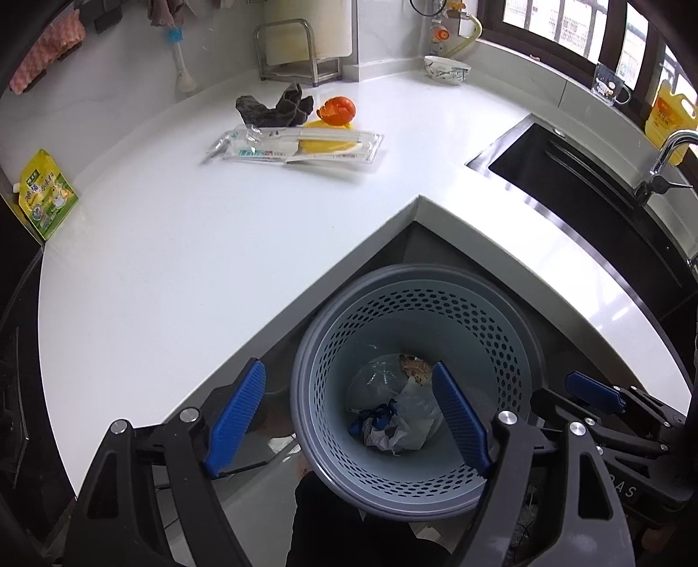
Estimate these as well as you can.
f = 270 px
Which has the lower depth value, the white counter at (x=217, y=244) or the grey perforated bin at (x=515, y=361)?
That's the white counter.
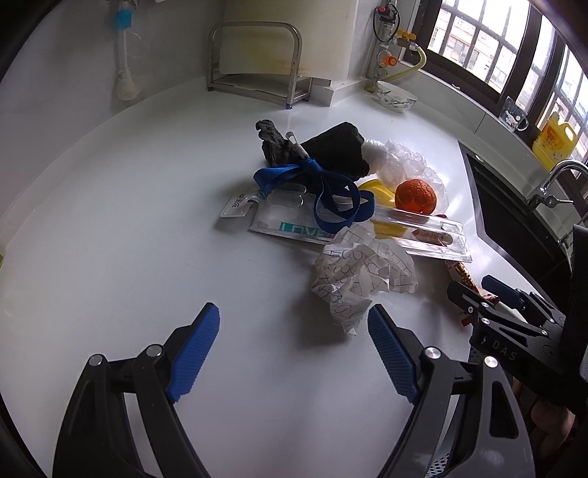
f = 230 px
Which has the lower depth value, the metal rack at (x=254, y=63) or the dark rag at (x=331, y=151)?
That's the dark rag.
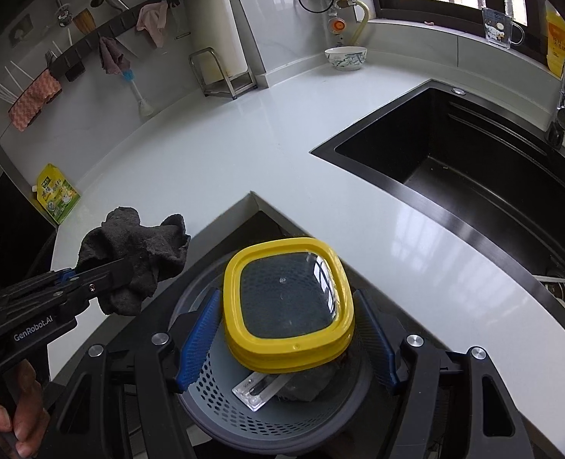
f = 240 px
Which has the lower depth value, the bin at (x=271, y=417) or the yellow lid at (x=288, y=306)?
That's the yellow lid.
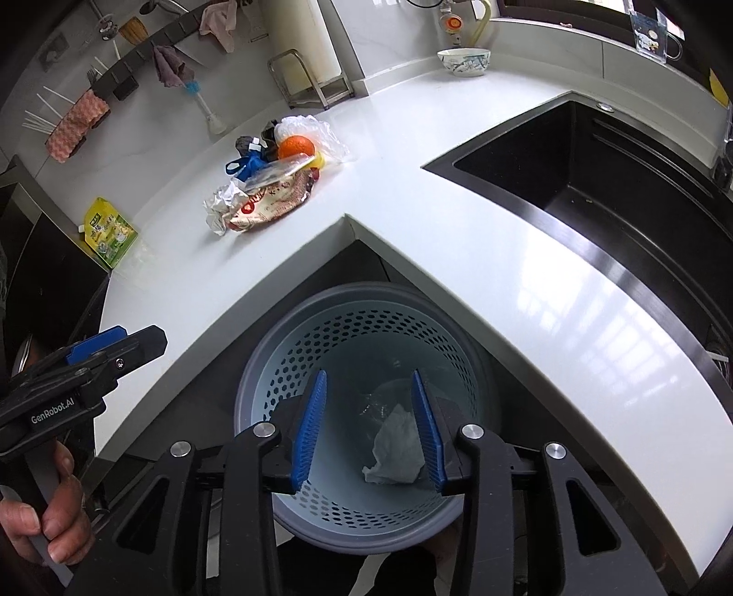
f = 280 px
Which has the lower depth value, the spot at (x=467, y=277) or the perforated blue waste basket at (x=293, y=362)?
That's the spot at (x=467, y=277).
